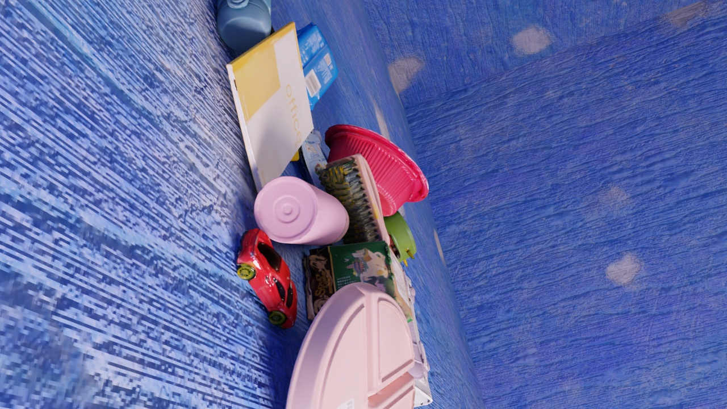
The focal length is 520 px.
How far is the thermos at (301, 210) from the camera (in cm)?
59.5
